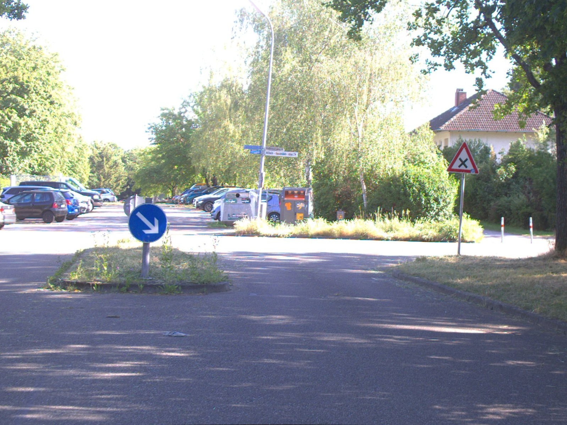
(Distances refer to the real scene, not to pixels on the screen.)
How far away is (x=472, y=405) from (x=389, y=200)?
4267 cm

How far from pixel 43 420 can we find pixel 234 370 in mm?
2583

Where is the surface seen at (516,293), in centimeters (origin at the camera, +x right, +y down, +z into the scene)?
(354, 122, 1852)

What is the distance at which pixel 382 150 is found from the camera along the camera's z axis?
1989 inches

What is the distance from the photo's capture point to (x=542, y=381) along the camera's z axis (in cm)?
1042

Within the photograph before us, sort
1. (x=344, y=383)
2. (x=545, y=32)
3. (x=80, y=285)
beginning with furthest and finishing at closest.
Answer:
(x=80, y=285)
(x=545, y=32)
(x=344, y=383)

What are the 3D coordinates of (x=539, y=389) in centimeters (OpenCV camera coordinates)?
(211, 145, 1009)

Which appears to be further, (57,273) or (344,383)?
(57,273)

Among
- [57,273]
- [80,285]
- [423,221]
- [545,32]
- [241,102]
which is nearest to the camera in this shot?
[545,32]

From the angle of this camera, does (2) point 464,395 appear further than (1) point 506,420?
Yes

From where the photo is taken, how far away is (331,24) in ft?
188

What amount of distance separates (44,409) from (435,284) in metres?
13.9

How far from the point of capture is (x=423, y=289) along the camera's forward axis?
20.9m

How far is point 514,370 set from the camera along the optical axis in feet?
36.7

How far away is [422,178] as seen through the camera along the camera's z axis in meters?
50.6

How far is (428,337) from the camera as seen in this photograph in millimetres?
13503

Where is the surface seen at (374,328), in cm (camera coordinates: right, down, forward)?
(105, 133, 1406)

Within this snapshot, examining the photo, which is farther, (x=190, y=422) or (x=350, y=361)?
(x=350, y=361)

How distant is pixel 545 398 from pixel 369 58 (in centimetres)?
4115

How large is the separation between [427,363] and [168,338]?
8.91ft

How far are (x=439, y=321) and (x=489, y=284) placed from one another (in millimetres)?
4968

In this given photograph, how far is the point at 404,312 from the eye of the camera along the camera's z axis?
16.3m

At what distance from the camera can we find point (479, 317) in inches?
633
